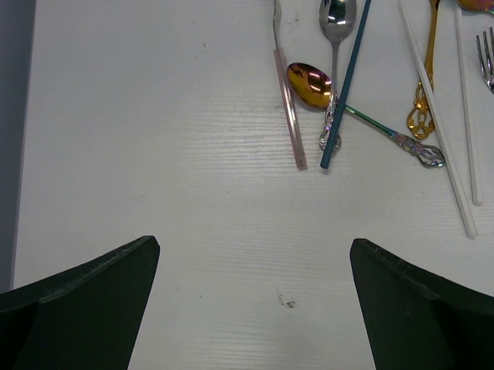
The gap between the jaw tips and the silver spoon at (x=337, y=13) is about 258 millimeters.
